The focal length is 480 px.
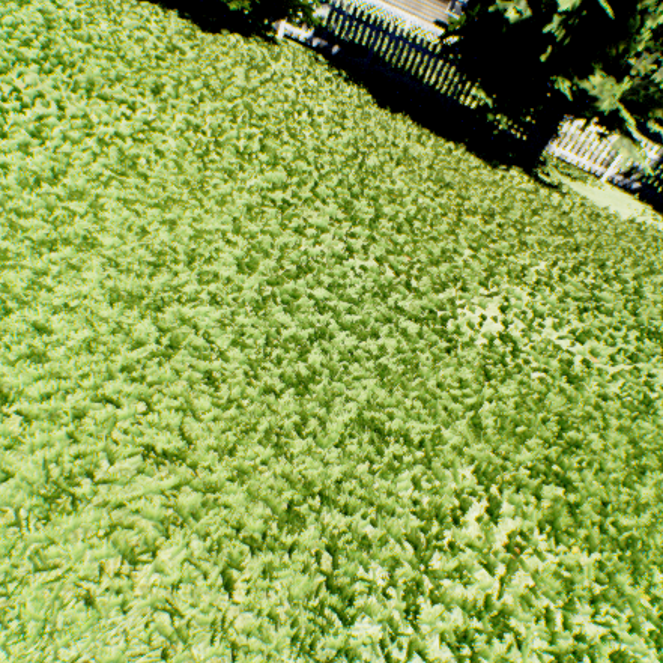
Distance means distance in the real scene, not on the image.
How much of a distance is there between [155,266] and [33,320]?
974mm

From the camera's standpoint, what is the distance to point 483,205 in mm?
7438

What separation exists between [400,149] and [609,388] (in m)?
5.43

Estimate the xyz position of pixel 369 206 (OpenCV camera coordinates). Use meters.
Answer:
(0.47, -1.53, 5.82)

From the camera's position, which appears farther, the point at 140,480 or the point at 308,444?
the point at 308,444

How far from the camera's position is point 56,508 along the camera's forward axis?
207 cm

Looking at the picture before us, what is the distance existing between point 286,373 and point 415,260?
8.33 ft

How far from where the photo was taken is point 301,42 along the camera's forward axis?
522 inches

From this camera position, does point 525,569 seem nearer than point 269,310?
Yes

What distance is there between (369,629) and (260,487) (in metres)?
0.82

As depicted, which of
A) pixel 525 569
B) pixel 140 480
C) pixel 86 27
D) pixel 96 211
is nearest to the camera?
pixel 140 480

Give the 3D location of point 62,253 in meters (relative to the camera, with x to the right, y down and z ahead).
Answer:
(-1.84, -0.54, 3.35)

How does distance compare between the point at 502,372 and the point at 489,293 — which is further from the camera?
the point at 489,293

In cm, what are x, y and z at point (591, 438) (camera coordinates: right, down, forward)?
(208, 85, 380)

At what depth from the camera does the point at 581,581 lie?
2.73m

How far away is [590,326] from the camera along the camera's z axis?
212 inches

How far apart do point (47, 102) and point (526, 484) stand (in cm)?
572

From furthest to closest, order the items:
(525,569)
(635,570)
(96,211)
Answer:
(96,211), (635,570), (525,569)

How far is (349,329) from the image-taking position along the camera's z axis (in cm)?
378

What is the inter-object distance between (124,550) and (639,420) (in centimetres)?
424

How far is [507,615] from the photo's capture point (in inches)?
95.7

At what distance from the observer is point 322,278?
13.8 ft

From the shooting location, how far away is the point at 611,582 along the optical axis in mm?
2814
